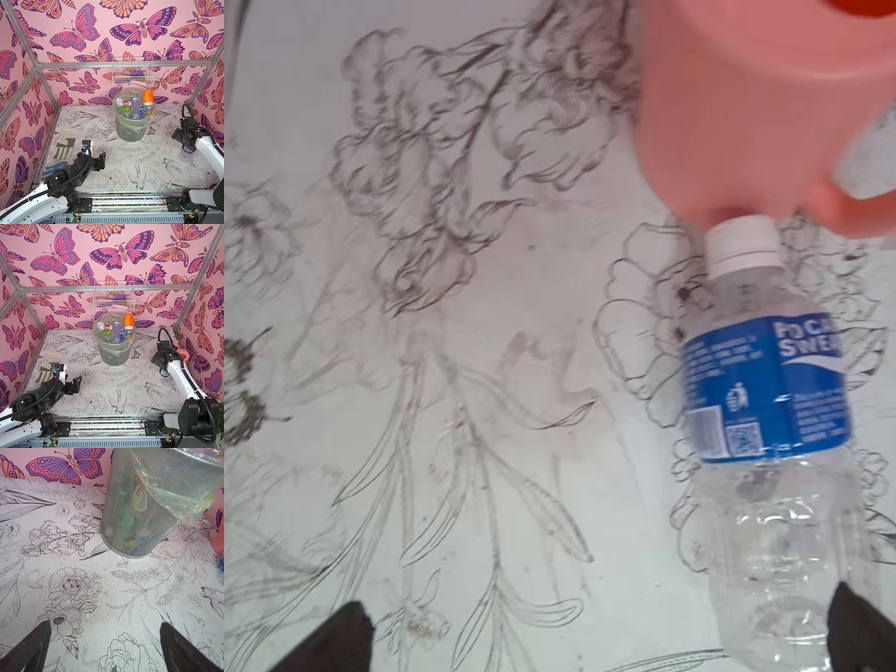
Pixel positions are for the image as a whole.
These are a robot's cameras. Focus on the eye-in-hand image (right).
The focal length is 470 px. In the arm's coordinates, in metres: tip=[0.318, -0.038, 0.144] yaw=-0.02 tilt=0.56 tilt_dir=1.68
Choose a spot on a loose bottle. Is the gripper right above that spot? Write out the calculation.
Loose bottle: at (770, 413)
Where the gripper would land: (626, 499)
Offset right in the picture ≈ 0.054 m
Offset up in the picture ≈ 0.039 m
Picture right, in the arm's axes = (cos(yaw), sin(yaw)) = (cos(-0.02), sin(-0.02)) = (1.000, -0.020)
Picture up, in the arm's axes = (-sin(yaw), cos(yaw)) = (0.020, 1.000)
Move = offset right × picture right + offset up × picture up = 0.054 × (1.000, -0.020) + 0.039 × (0.020, 1.000) = (0.055, 0.038) m
Goal = tip + move = (0.318, -0.038) + (0.055, 0.038) = (0.373, 0.000) m
Length of the move = √(0.055² + 0.038²) = 0.067 m
Lined up (within 0.02 m)? 0.067 ≥ 0.02, so no
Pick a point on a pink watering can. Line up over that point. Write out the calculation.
Pink watering can: at (776, 80)
Where the gripper would land: (626, 499)
Offset right in the picture ≈ 0.043 m
Offset up in the picture ≈ 0.120 m
Picture right, in the arm's axes = (cos(yaw), sin(yaw)) = (cos(-0.02), sin(-0.02)) = (1.000, -0.020)
Picture up, in the arm's axes = (-sin(yaw), cos(yaw)) = (0.020, 1.000)
Move = offset right × picture right + offset up × picture up = 0.043 × (1.000, -0.020) + 0.120 × (0.020, 1.000) = (0.045, 0.119) m
Goal = tip + move = (0.318, -0.038) + (0.045, 0.119) = (0.363, 0.081) m
Length of the move = √(0.045² + 0.119²) = 0.127 m
Lined up before the move (within 0.02 m)? 0.127 ≥ 0.02, so no
